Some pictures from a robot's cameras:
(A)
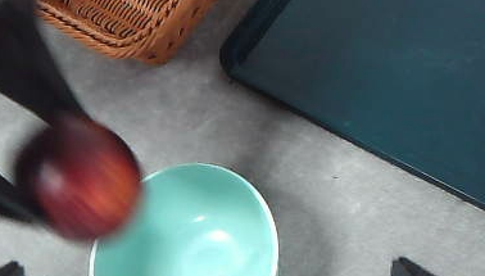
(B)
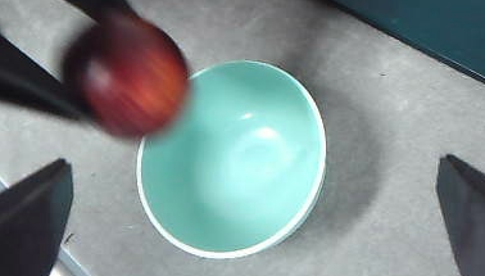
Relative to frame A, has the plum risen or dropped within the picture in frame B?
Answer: risen
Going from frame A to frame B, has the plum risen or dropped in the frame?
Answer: risen
